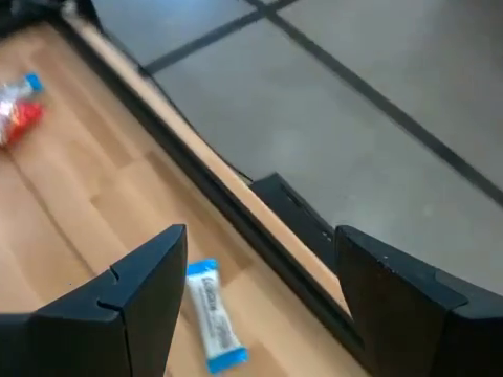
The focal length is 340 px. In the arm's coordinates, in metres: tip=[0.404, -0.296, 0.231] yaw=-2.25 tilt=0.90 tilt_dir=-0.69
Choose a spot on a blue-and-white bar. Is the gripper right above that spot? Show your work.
Blue-and-white bar: at (216, 329)
Going straight down, the gripper lands at: (245, 338)
Gap right in the picture ≈ -0.026 m
Gap up in the picture ≈ 0.005 m
Picture right, in the arm's axes = (cos(yaw), sin(yaw)) = (cos(-2.25), sin(-2.25)) = (-0.628, -0.778)
Picture up, in the arm's axes = (-sin(yaw), cos(yaw)) = (0.778, -0.628)
Move = gap right × picture right + gap up × picture up = -0.026 × (-0.628, -0.778) + 0.005 × (0.778, -0.628) = (0.020, 0.017) m
New position = tip + move = (0.404, -0.296) + (0.020, 0.017) = (0.424, -0.279) m
Distance to move = √(0.020² + 0.017²) = 0.026 m
Lined up (within 0.02 m)? 0.026 ≥ 0.02, so no
